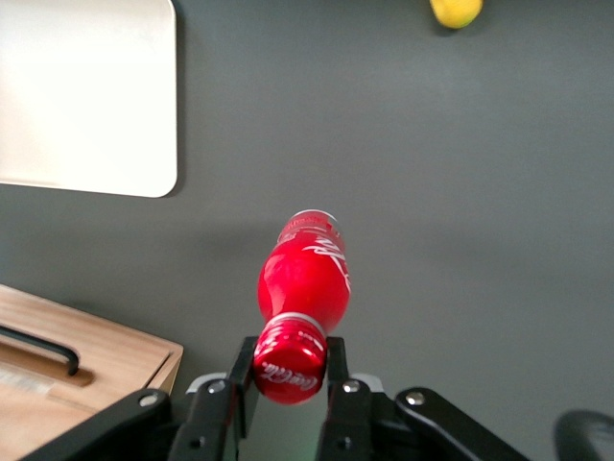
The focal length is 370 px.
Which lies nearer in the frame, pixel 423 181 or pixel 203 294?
pixel 423 181

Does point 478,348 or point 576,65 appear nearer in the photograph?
point 576,65

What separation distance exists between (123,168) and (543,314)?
0.641 meters

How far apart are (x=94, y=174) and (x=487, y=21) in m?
0.557

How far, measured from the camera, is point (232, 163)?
50.6 cm

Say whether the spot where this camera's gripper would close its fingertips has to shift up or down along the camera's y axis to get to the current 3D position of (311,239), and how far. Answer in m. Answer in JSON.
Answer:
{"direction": "up", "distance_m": 0.049}

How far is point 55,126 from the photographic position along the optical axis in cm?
50.3

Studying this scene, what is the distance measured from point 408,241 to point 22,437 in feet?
1.695

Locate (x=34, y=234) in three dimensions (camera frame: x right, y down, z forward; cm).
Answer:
(-40.9, 0.6, 54.0)

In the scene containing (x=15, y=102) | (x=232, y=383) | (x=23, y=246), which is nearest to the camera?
(x=232, y=383)

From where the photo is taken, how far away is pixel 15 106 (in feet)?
1.633

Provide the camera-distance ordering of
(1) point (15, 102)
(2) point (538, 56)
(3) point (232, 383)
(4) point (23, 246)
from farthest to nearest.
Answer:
(4) point (23, 246), (1) point (15, 102), (2) point (538, 56), (3) point (232, 383)

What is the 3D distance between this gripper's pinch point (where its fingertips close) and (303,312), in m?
0.020

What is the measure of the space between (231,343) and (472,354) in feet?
1.211

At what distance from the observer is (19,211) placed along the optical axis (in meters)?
0.532

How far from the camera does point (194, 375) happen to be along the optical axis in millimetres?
586

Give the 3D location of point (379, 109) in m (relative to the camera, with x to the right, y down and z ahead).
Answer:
(0.089, -0.158, 0.482)

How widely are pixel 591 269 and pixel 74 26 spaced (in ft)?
2.546

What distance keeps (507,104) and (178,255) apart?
494 mm

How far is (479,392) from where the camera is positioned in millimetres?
574

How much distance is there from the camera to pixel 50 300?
0.566 meters

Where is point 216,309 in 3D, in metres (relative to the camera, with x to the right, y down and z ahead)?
(-0.143, 0.119, 0.558)

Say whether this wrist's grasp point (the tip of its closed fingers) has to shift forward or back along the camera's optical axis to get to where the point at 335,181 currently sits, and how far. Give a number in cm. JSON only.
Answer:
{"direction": "forward", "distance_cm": 35.2}

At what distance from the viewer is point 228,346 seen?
0.571 metres

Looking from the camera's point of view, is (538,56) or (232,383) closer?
(232,383)

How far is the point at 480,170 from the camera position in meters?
0.496

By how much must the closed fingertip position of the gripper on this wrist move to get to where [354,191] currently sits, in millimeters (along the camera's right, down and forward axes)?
(69, -107, 354)
